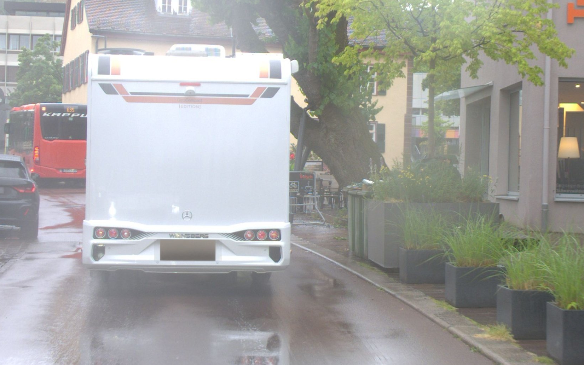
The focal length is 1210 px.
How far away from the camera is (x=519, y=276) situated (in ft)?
32.9

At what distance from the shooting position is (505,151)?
90.9 feet

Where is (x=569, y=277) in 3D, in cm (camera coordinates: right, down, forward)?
(199, 68, 874)

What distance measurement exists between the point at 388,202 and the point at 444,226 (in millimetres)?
1613

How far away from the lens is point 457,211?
15513 mm

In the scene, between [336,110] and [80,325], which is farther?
[336,110]

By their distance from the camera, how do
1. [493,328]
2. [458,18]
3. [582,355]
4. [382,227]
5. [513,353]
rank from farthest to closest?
1. [382,227]
2. [458,18]
3. [493,328]
4. [513,353]
5. [582,355]

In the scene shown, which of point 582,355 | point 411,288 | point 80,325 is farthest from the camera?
point 411,288

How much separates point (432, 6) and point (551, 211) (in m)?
8.86

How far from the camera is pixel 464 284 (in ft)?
39.4

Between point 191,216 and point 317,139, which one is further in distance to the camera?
point 317,139

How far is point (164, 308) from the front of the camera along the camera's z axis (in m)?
12.6

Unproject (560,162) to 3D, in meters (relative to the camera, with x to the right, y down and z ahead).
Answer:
(5.19, -0.37, 23.57)

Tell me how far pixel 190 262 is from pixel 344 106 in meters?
12.9

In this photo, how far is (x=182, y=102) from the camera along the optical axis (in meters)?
12.7

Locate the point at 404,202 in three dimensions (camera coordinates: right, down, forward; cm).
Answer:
(145, 25, 1557)

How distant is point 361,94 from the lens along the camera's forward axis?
84.8 ft

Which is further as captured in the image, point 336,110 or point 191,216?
point 336,110

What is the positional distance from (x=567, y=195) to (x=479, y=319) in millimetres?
12660

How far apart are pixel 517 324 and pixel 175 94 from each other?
4.64 m

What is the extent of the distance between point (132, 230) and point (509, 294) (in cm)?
435

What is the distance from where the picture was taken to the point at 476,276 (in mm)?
11845

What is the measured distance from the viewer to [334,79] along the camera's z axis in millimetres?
24540
